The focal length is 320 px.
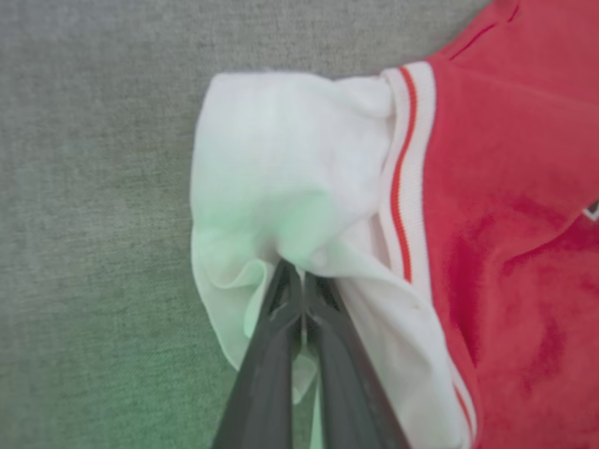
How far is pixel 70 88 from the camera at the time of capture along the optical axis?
0.375 ft

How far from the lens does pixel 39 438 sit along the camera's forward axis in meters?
0.10

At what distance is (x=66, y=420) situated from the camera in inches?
4.08

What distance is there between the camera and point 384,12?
132mm

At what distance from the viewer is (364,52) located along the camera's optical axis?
12.8 centimetres

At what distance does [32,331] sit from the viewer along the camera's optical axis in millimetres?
104

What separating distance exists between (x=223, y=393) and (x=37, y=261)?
0.08 meters

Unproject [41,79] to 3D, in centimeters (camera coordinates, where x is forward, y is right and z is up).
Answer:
(11.4, -9.6, 5.4)

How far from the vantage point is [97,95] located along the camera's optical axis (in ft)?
0.38

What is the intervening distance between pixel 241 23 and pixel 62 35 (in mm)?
69

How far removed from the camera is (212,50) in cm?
12.2

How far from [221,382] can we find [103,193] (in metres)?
0.08

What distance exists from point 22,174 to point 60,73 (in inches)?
1.57

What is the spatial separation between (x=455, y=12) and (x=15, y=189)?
0.19 meters

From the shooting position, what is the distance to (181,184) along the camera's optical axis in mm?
113

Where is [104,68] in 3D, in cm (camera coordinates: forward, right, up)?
(11.6, -7.3, 5.9)

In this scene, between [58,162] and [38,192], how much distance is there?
0.040ft

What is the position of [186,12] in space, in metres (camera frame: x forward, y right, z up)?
(0.123, -0.045, 0.085)
